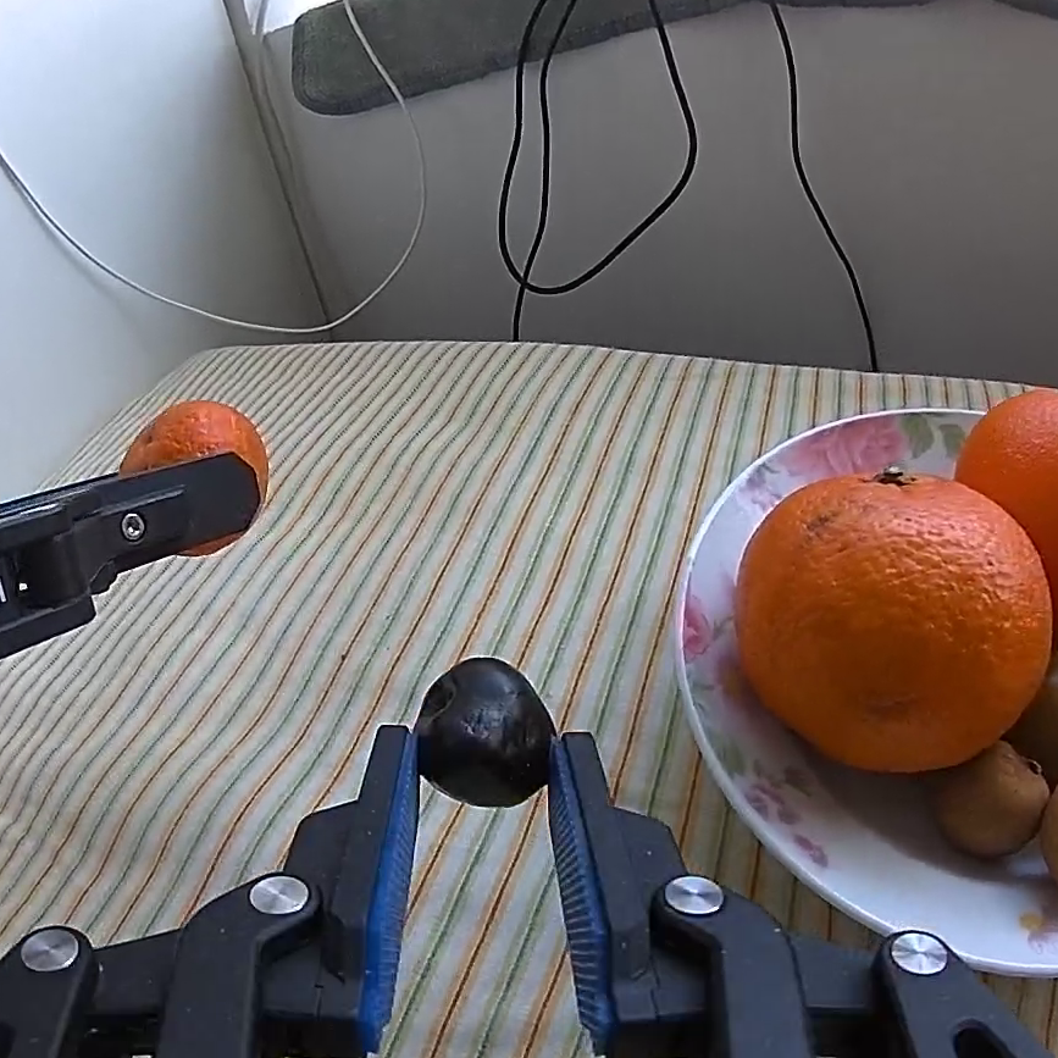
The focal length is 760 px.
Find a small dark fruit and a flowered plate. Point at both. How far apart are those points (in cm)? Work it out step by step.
Small dark fruit: at (486, 727), depth ≈ 11.5 cm
Flowered plate: at (823, 867), depth ≈ 12.0 cm
Offset across the image ≈ 6.9 cm
Depth offset = 12.0 - 11.5 = 0.5 cm
Distance = √(offset across the image² + depth offset²) = √(6.9² + 0.5²) = 6.9 cm
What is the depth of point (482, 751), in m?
0.11
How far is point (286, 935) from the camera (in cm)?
7.3
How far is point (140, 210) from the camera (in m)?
0.40
